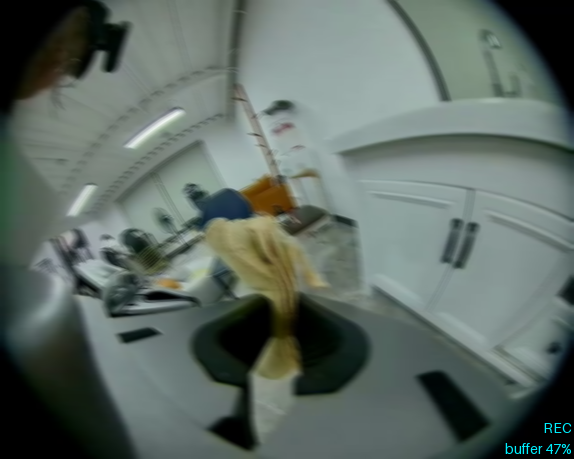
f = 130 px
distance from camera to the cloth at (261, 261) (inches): 4
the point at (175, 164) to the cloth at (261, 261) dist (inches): 184
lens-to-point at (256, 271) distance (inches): 4
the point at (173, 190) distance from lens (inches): 125
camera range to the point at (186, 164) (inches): 123
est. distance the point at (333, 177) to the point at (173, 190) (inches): 167
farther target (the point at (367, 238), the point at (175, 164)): point at (175, 164)
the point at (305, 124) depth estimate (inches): 42
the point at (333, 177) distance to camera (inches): 47
